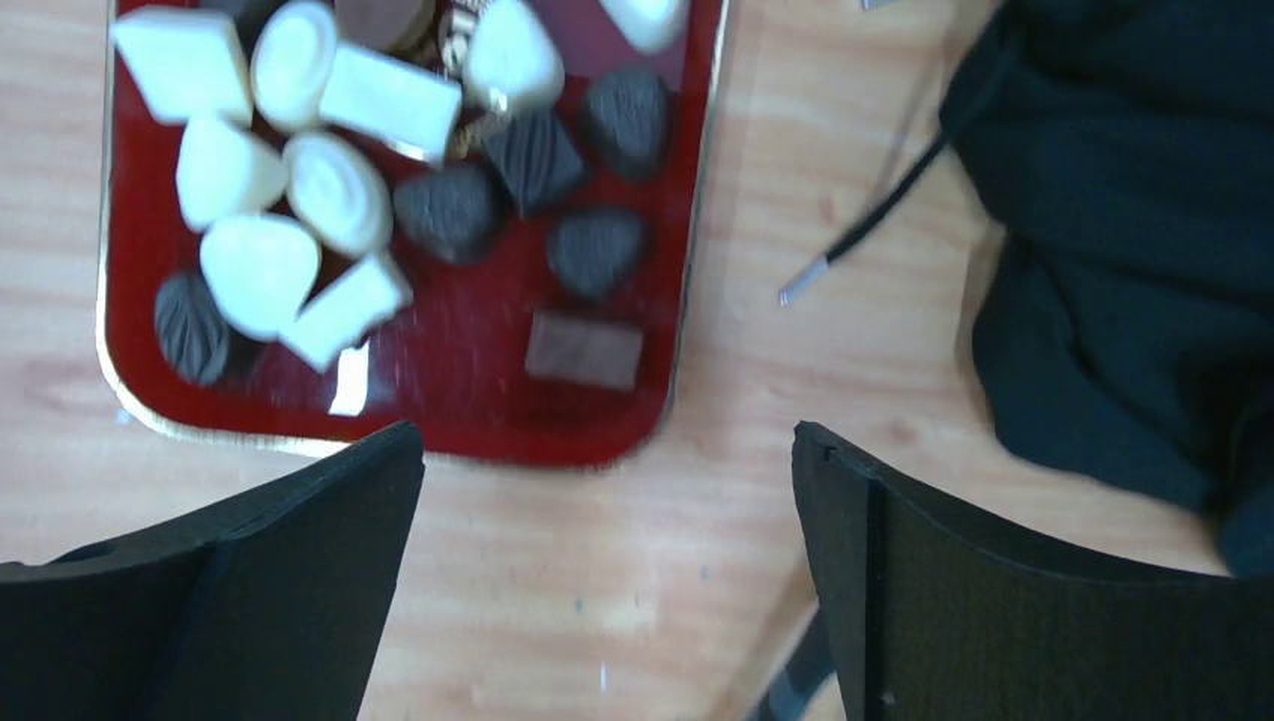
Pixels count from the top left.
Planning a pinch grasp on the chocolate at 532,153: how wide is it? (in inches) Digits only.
0.9

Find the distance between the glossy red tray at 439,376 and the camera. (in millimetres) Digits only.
210

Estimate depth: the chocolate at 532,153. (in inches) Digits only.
7.4

